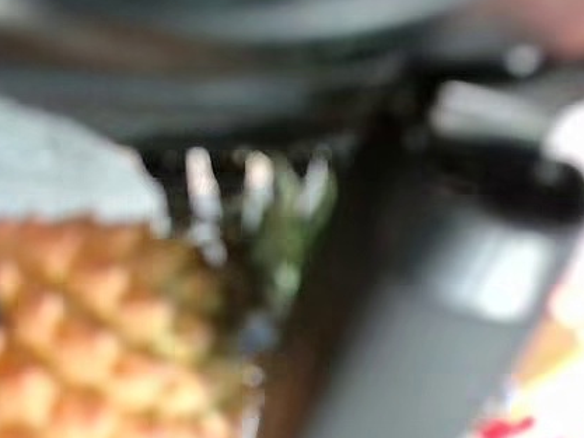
Relative to the camera, the surface at (21, 172) sits at a depth of 0.47 meters.
The distance from the camera to the surface at (213, 276) minus the distance to the surface at (123, 358) comes out to 0.03 meters.
The surface at (380, 23) and the surface at (11, 358) differ in depth, and the closer of them is the surface at (380, 23).
The distance between the lens and the surface at (446, 237) is 0.05 meters.
